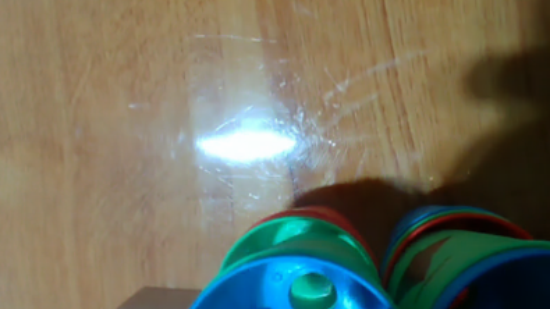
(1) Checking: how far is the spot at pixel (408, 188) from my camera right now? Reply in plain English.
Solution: That's 38.7 cm.
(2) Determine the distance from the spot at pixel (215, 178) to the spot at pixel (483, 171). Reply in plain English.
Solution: The distance is about 16.7 cm.
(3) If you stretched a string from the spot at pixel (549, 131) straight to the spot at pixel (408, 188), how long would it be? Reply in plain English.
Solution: 9.0 cm
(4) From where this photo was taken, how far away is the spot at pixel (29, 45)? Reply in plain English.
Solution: 40.6 cm or so.
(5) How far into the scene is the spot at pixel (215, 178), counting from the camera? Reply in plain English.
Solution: The spot at pixel (215, 178) sits about 39.9 cm away.
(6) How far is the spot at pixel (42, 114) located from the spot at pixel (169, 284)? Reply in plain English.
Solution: roughly 13.4 cm
